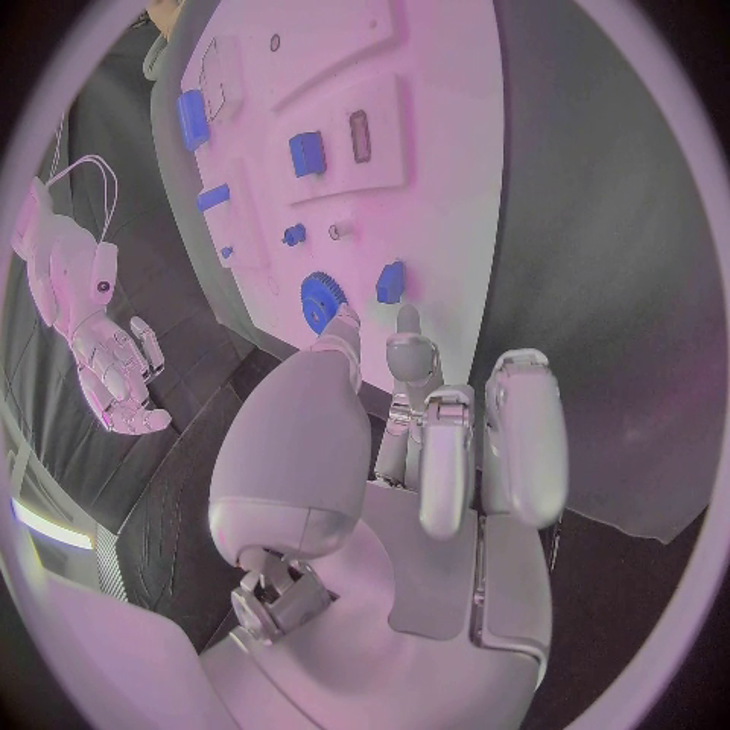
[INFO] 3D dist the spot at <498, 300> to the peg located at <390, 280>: 7.1 cm
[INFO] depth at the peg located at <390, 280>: 12.6 cm
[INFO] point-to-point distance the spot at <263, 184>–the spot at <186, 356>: 119.6 cm
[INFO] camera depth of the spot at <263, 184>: 15.5 cm
